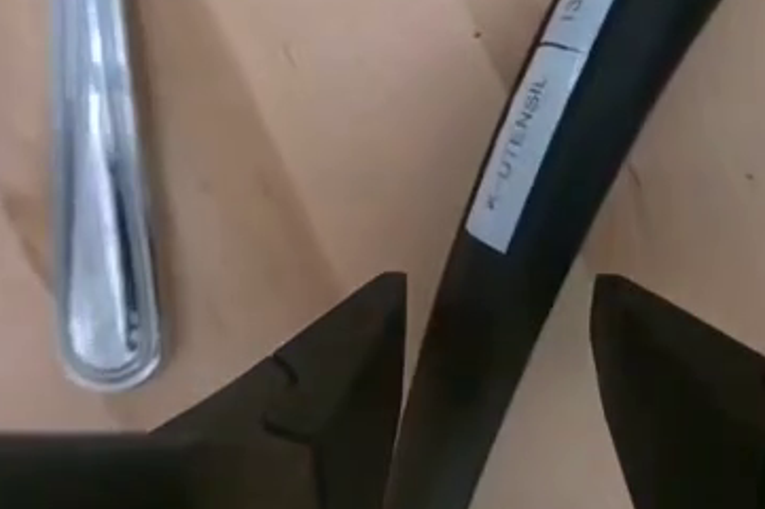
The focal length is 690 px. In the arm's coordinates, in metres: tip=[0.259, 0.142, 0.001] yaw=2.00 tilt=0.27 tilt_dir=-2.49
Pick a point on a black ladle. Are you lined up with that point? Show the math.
Black ladle: at (562, 149)
Where the gripper would land: (511, 301)
Offset right in the image ≈ 0.006 m
Offset up in the image ≈ 0.025 m
Image right, in the arm's axes = (cos(yaw), sin(yaw)) = (cos(2.00), sin(2.00)) = (-0.416, 0.909)
Image up, in the arm's axes = (-sin(yaw), cos(yaw)) = (-0.909, -0.416)
Move = offset right × image right + offset up × image up = 0.006 × (-0.416, 0.909) + 0.025 × (-0.909, -0.416) = (-0.025, -0.005) m
Goal = tip + move = (0.259, 0.142) + (-0.025, -0.005) = (0.234, 0.137) m
Distance to move = √((-0.025)² + (-0.005)²) = 0.025 m
Lined up (within 0.02 m)? 0.025 ≥ 0.02, so no
